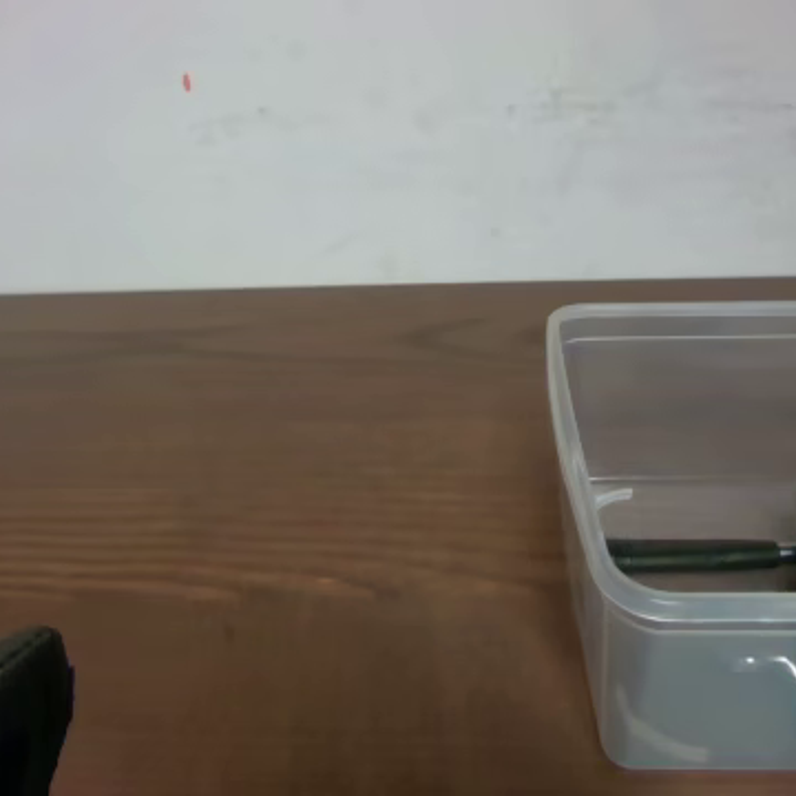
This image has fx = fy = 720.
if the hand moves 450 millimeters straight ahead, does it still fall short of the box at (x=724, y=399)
no
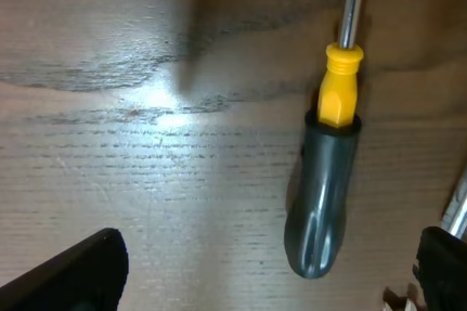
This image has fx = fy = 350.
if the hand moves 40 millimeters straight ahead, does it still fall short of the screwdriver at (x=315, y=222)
no
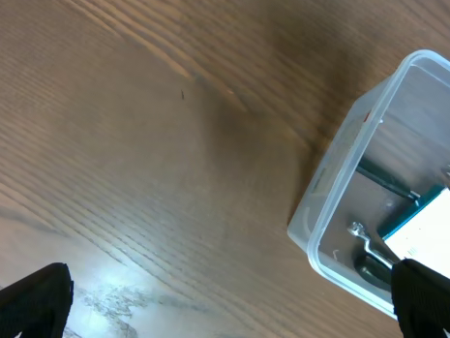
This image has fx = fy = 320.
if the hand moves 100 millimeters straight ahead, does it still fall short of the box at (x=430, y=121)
yes
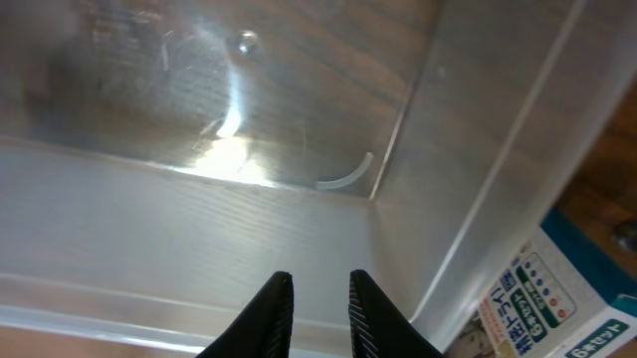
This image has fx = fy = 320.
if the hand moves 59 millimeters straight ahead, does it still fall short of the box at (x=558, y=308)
no
